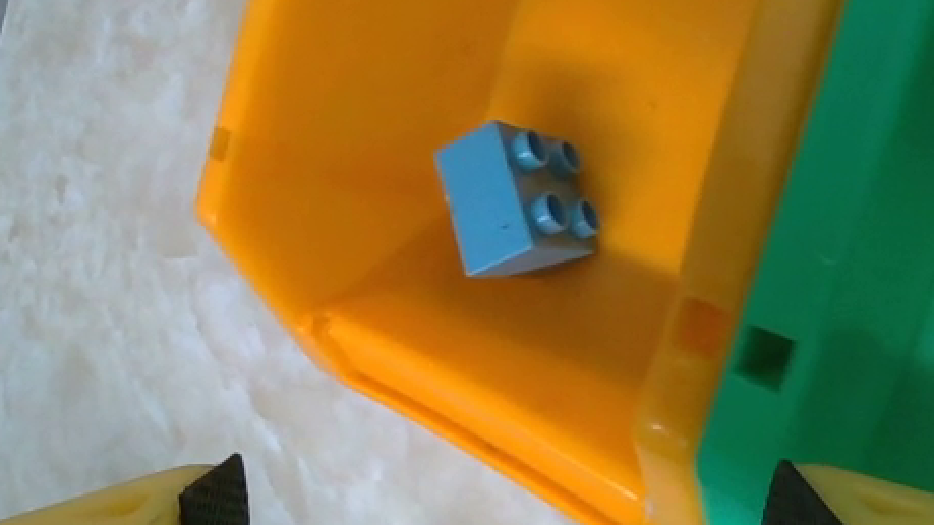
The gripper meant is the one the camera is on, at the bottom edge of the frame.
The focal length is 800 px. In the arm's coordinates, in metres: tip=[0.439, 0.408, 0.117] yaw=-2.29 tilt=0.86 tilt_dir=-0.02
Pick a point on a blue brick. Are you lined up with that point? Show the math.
Blue brick: at (495, 173)
Where the gripper would land if it went straight down: (622, 471)
Gap right in the picture ≈ -0.050 m
Gap up in the picture ≈ 0.057 m
Picture right, in the arm's axes = (cos(yaw), sin(yaw)) = (cos(-2.29), sin(-2.29)) = (-0.659, -0.752)
Picture up, in the arm's axes = (-sin(yaw), cos(yaw)) = (0.752, -0.659)
Move = gap right × picture right + gap up × picture up = -0.050 × (-0.659, -0.752) + 0.057 × (0.752, -0.659) = (0.076, 0.000) m
New position = tip + move = (0.439, 0.408) + (0.076, 0.000) = (0.515, 0.408) m
Length of the move = √(0.076² + 0.000²) = 0.076 m
Lined up (within 0.02 m)? 0.076 ≥ 0.02, so no
